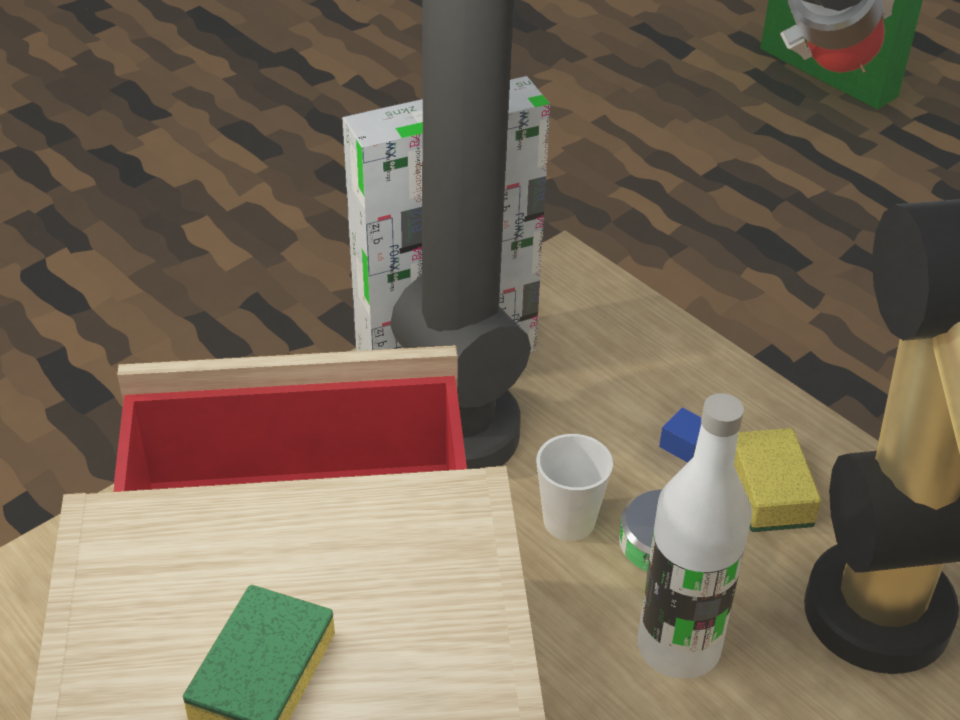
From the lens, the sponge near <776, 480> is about 4.5 ft away.
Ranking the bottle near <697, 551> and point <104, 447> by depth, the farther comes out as point <104, 447>.
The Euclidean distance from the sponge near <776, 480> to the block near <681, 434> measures 0.4 ft.
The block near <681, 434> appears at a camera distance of 4.7 ft.
